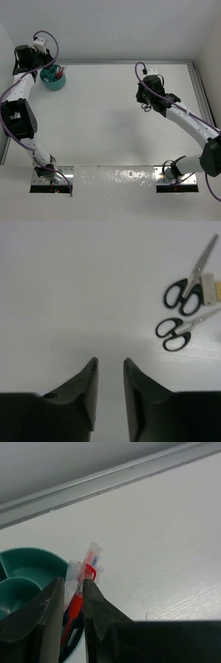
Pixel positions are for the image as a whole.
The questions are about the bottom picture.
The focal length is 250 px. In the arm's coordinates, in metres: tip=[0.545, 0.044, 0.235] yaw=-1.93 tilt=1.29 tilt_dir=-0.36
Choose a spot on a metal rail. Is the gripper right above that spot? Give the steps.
Metal rail: pixel (87, 490)
Spot straight below the gripper: (78, 619)
Offset right in the picture ≈ 0.013 m
Offset up in the picture ≈ 0.245 m
Picture right, in the arm's axes = (cos(yaw), sin(yaw)) = (cos(-1.93), sin(-1.93)) = (-0.352, -0.936)
Picture up, in the arm's axes = (-sin(yaw), cos(yaw)) = (0.936, -0.352)
Move = offset right · picture right + offset up · picture up = 0.013 · (-0.352, -0.936) + 0.245 · (0.936, -0.352) = (0.225, -0.098) m
New position = tip + move = (0.545, 0.044) + (0.225, -0.098) = (0.770, -0.054) m
Distance to move = √(0.225² + (-0.098)²) = 0.245 m
Lined up (within 0.02 m)? 0.245 ≥ 0.02, so no
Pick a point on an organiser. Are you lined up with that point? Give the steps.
Organiser: pixel (3, 591)
Spot straight below the gripper: (78, 619)
Offset right in the picture ≈ -0.084 m
Offset up in the picture ≈ 0.031 m
Picture right, in the arm's axes = (cos(yaw), sin(yaw)) = (cos(-1.93), sin(-1.93)) = (-0.352, -0.936)
Picture up, in the arm's axes = (-sin(yaw), cos(yaw)) = (0.936, -0.352)
Move = offset right · picture right + offset up · picture up = -0.084 · (-0.352, -0.936) + 0.031 · (0.936, -0.352) = (0.059, 0.068) m
New position = tip + move = (0.545, 0.044) + (0.059, 0.068) = (0.604, 0.112) m
Distance to move = √(0.059² + 0.068²) = 0.090 m
Lined up (within 0.02 m)? 0.090 ≥ 0.02, so no
